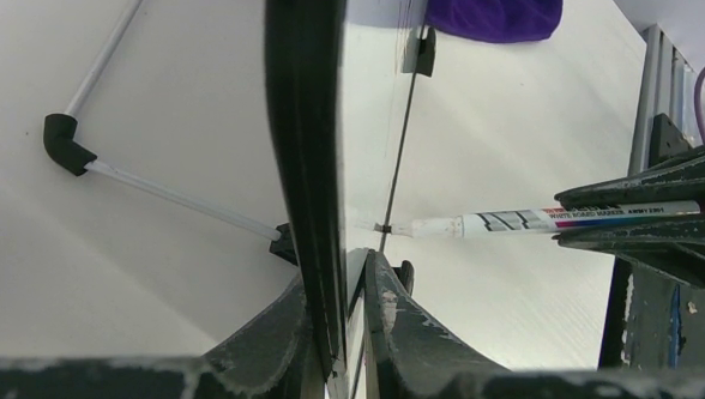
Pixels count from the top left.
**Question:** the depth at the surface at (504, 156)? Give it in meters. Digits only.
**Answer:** 0.378

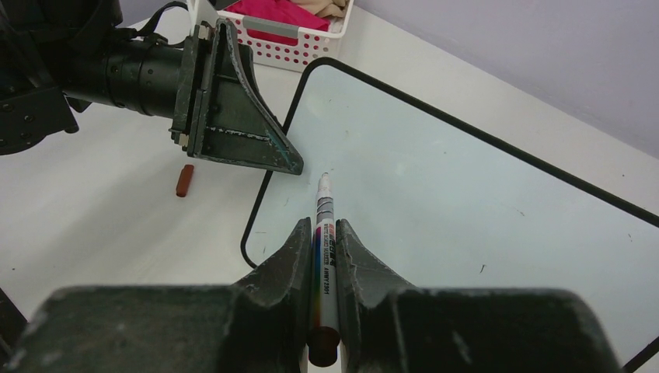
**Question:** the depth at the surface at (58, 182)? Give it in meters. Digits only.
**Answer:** 0.385

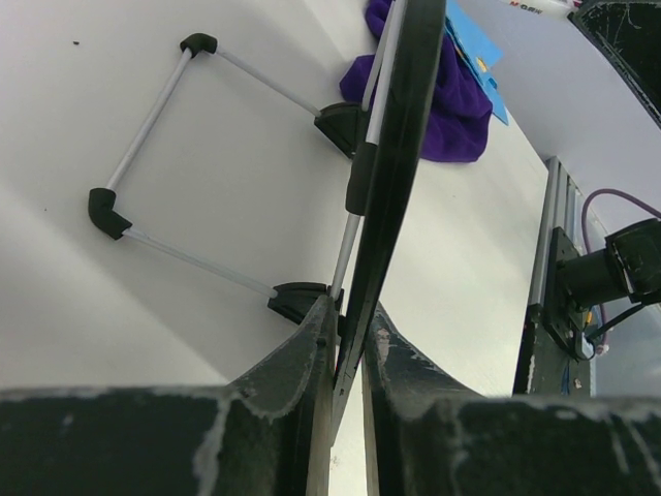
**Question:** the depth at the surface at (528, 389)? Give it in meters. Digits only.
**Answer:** 0.410

